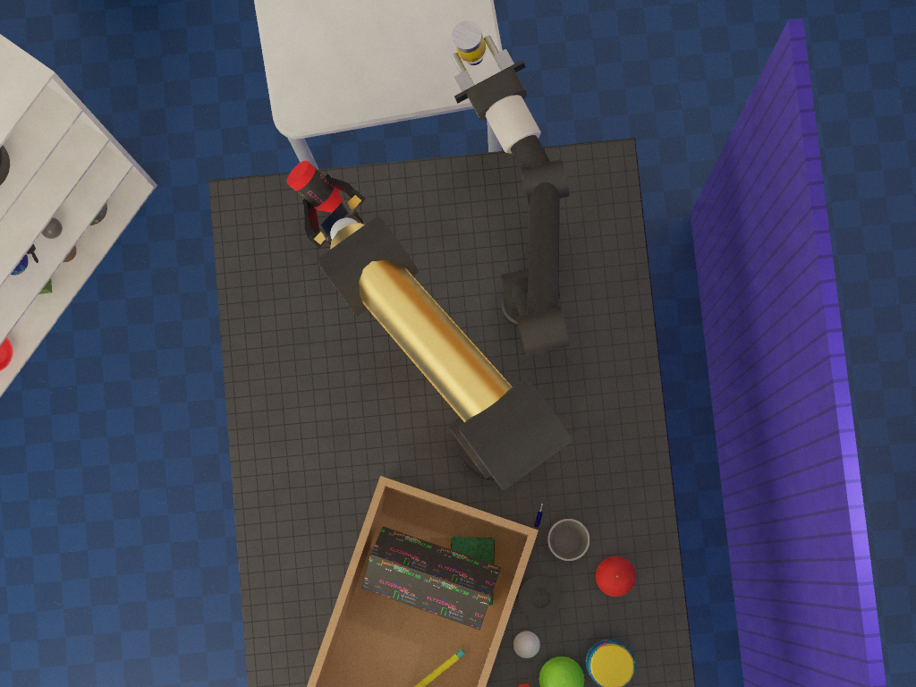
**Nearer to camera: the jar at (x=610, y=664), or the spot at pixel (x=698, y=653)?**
jar at (x=610, y=664)

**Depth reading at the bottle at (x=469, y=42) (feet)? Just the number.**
8.7

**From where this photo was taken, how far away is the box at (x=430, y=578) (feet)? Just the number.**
8.8

